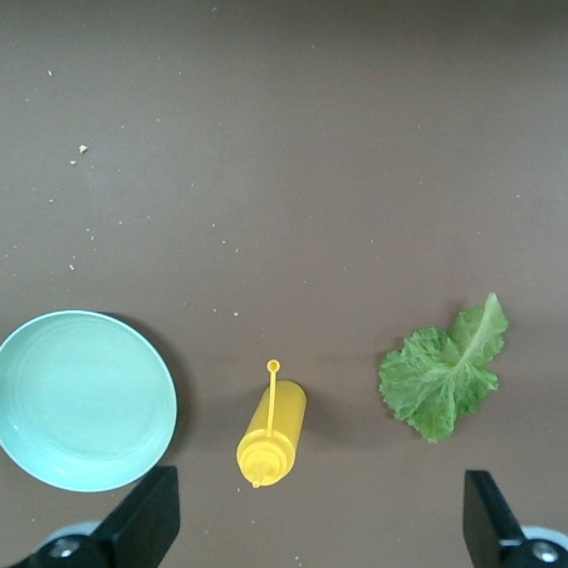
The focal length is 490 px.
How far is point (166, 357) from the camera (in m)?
0.526
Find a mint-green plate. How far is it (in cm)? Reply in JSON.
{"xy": [81, 400], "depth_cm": 52.6}
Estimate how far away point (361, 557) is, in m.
0.566
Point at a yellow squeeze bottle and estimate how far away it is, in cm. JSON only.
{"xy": [273, 434], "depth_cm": 40.2}
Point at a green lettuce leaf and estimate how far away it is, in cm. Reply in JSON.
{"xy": [444, 372], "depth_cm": 51.9}
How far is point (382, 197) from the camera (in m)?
0.509
